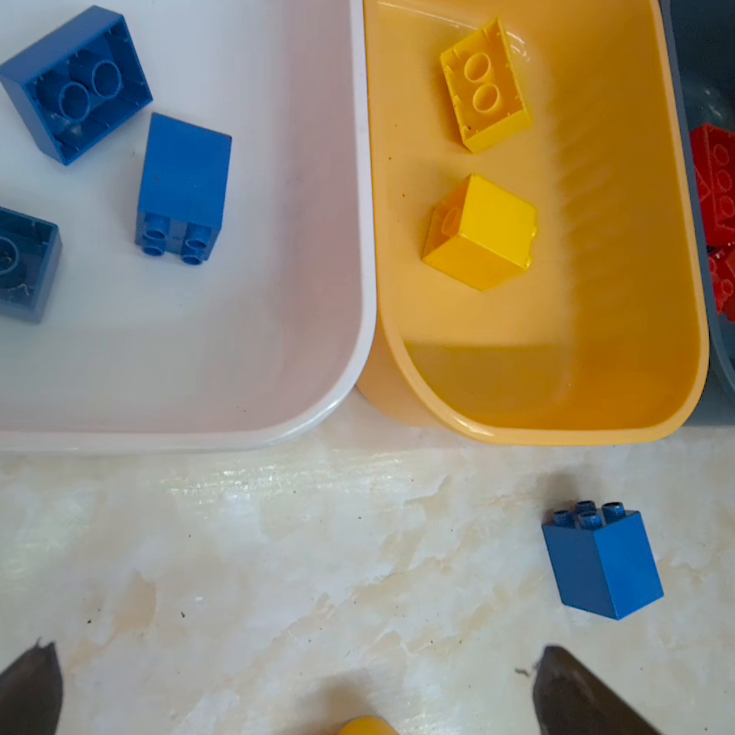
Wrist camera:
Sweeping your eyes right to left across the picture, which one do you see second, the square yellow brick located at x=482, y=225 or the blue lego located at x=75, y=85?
The blue lego
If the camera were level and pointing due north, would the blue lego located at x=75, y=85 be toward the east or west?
West
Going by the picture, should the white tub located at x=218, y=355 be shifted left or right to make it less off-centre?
Right
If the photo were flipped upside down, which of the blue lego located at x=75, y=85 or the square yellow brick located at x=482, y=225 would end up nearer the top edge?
The square yellow brick
